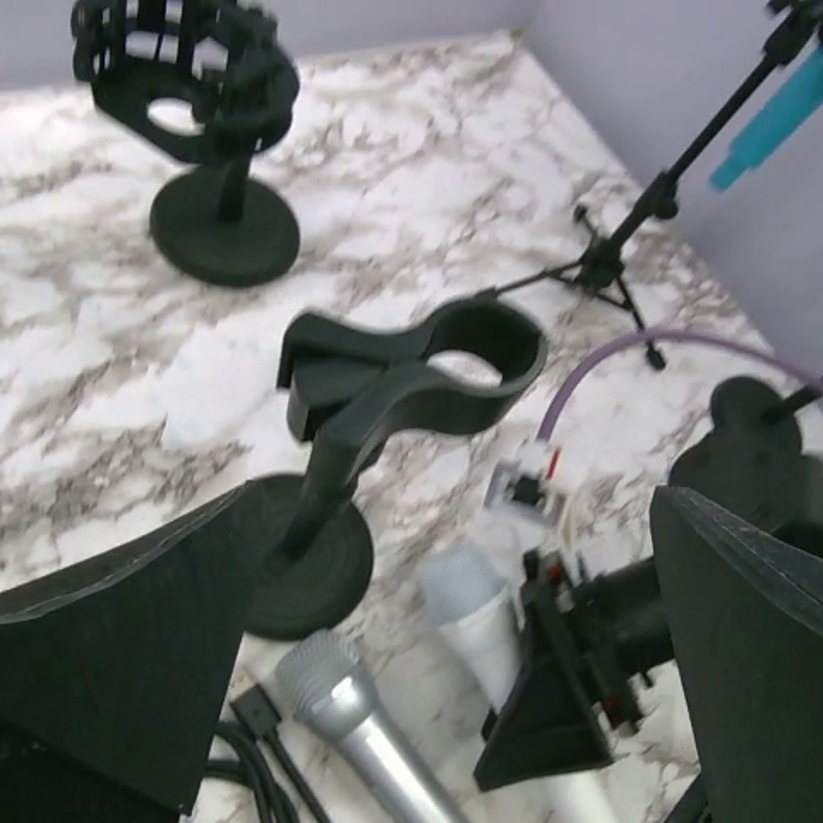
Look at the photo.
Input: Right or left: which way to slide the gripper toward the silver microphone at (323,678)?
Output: left
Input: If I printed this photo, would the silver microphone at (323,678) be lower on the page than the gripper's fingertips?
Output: yes
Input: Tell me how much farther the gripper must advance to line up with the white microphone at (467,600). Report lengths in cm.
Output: 7.7 centimeters
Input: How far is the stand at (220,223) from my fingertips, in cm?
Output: 44.4 centimeters
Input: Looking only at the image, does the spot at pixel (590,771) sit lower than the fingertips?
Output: yes
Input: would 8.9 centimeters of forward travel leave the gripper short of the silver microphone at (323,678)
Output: no
